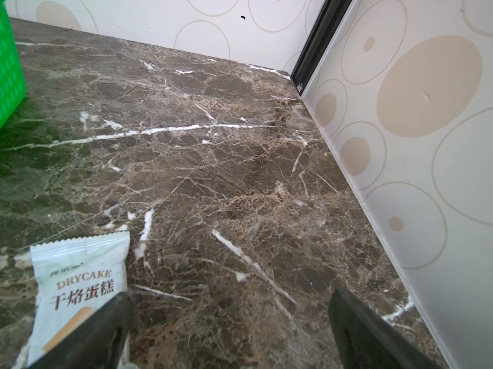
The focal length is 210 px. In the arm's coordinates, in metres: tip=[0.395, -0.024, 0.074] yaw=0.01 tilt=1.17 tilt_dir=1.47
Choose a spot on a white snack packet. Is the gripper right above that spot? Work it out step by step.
White snack packet: at (79, 267)
Where the gripper would land: (211, 321)
Offset right in the image ≈ -0.087 m
Offset up in the image ≈ 0.022 m
Image right, in the arm's axes = (cos(yaw), sin(yaw)) = (cos(0.01), sin(0.01)) = (1.000, 0.010)
Image up, in the arm's axes = (-sin(yaw), cos(yaw)) = (-0.010, 1.000)
Move = offset right × image right + offset up × image up = -0.087 × (1.000, 0.010) + 0.022 × (-0.010, 1.000) = (-0.087, 0.021) m
New position = tip + move = (0.395, -0.024) + (-0.087, 0.021) = (0.308, -0.003) m
Distance to move = √((-0.087)² + 0.021²) = 0.089 m
Lined up (within 0.02 m)? 0.089 ≥ 0.02, so no
